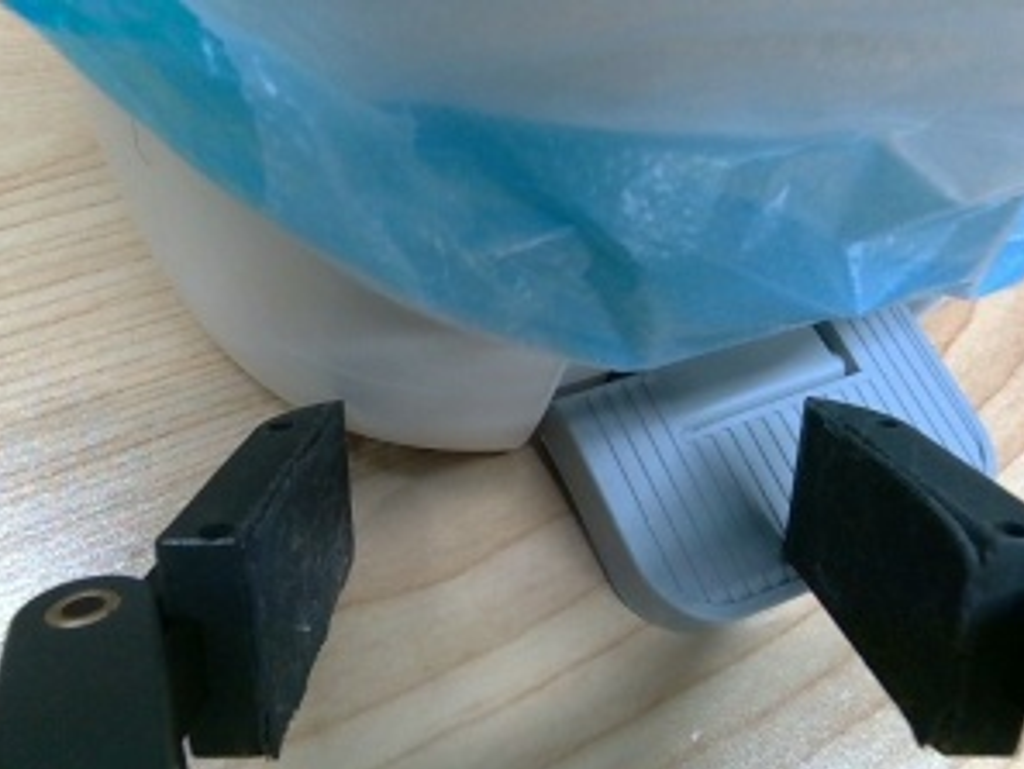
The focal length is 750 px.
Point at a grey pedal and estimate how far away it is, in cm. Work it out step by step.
Location: (670, 439)
Opposite edges: (592, 536), (942, 366)
Apparent size = sqrt((942 - 592)**2 + (536 - 366)**2) = 389 px
Real size ~ 6.0 cm
Distance = focal length * real size / apparent size = 750 * 6.0 / 389 = 11.6 cm
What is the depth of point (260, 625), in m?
0.06
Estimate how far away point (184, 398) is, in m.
0.12
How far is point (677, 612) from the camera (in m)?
0.10
